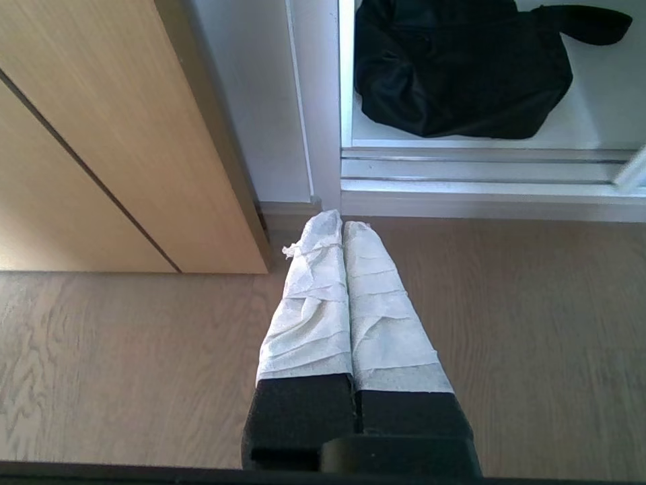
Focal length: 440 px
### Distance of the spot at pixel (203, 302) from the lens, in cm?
It's roughly 76.1 cm from the lens.

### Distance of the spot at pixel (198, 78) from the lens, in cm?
It's roughly 37.7 cm from the lens.

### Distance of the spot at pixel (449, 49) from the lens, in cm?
It's roughly 81.0 cm from the lens.

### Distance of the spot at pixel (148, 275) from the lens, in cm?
It's roughly 78.3 cm from the lens.

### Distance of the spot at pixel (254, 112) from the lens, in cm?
It's roughly 55.4 cm from the lens.

